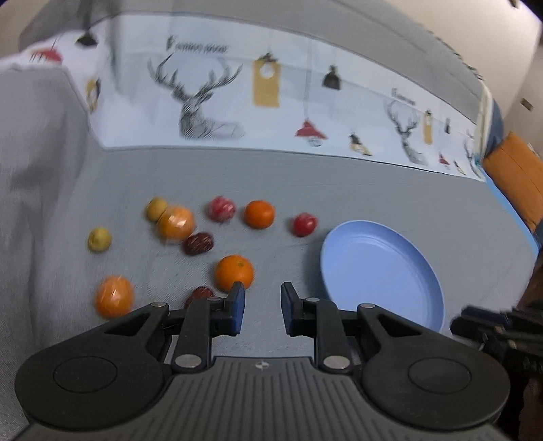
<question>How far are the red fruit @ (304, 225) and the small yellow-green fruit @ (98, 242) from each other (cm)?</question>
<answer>24.6 centimetres</answer>
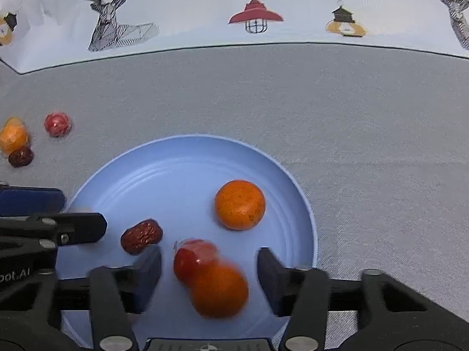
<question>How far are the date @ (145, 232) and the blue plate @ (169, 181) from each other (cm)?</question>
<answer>6.0 centimetres</answer>
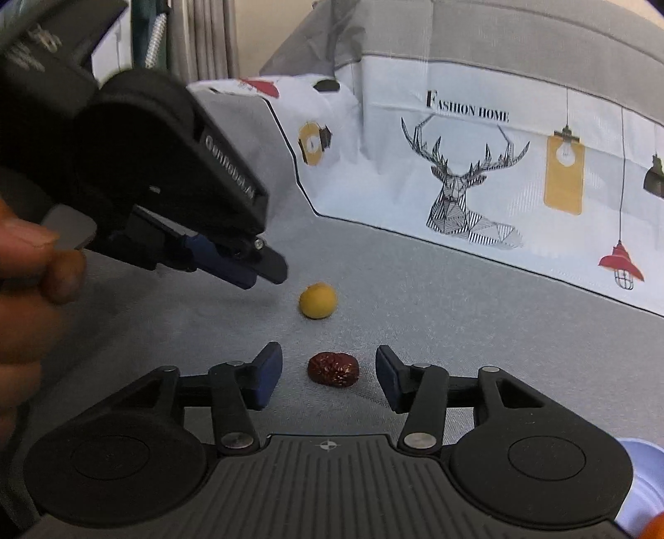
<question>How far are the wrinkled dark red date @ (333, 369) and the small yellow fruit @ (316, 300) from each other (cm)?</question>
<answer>6.3 centimetres</answer>
